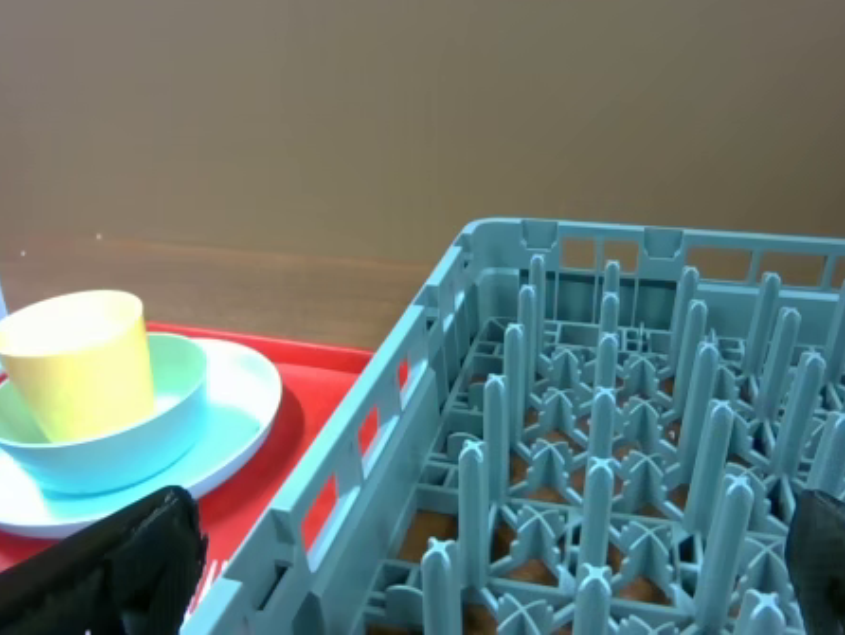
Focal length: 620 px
Distance the end effector must still advance to come level with the yellow cup?

21.7 cm.

What lateral offset do the fingertips have to make up to be aligned with the small light blue bowl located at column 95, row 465?

Left by 20.9 cm.

How far does the TCP still need to travel forward to reach the level of the small light blue bowl?

17.9 cm.

Moving forward 20 cm along where it's aimed, does the hand stay short of the red tray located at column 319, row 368? Yes or no?

Yes.

Which direction, left or right, aligns the end effector with the yellow cup?

Left.

does the gripper need to shift right to line up with the red tray
Yes or no?

No.

